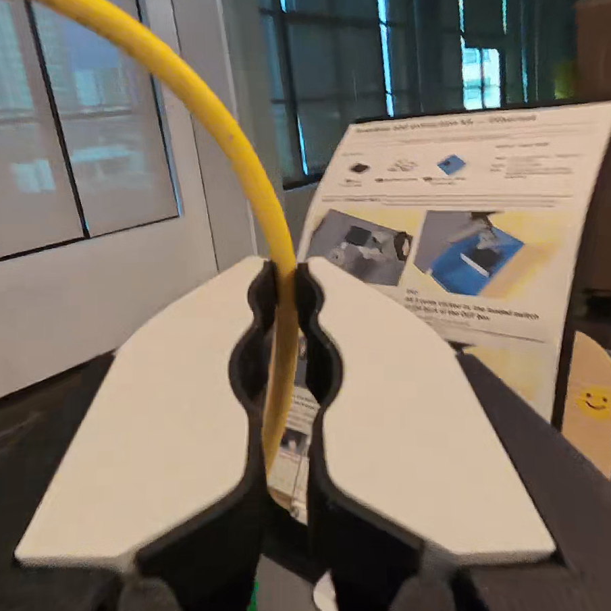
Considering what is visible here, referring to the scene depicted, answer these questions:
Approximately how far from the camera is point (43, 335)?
9.997 ft

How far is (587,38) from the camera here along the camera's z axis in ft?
8.595

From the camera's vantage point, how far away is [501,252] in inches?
18.35

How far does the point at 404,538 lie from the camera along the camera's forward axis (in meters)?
0.067

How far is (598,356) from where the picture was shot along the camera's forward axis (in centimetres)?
41.3

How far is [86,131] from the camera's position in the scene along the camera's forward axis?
10.530 feet

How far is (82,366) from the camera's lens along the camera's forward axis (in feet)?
10.649
